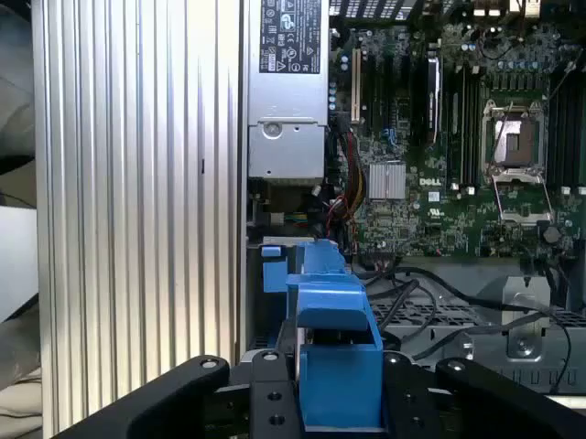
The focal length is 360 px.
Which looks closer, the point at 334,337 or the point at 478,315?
the point at 334,337

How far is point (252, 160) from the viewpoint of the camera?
11.82 inches

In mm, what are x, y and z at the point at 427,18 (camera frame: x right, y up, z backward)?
(156, 238, -415)

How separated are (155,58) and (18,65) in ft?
1.21

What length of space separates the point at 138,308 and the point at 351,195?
0.31m

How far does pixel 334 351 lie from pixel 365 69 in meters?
0.41

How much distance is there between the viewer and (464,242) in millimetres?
448

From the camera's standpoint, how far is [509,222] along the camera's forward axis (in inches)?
17.46

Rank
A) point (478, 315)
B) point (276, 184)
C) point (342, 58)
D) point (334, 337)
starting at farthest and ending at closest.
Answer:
1. point (342, 58)
2. point (478, 315)
3. point (276, 184)
4. point (334, 337)

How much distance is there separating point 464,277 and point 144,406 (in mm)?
456

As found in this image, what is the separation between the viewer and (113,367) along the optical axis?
0.48m

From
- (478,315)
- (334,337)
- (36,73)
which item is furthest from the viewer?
(36,73)

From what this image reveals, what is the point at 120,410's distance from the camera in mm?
82

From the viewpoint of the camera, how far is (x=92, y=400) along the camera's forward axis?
1.564ft

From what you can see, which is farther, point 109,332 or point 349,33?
point 109,332

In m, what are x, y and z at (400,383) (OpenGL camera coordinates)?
(0.029, -0.043, -0.097)

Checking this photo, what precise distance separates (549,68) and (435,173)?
184 mm

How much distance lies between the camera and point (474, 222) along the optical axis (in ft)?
1.47

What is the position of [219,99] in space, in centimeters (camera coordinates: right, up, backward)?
(-9.5, 16.3, -47.1)

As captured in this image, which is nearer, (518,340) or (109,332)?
(518,340)

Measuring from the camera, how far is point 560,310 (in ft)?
1.41

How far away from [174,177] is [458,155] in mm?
352

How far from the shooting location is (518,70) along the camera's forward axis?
1.411ft
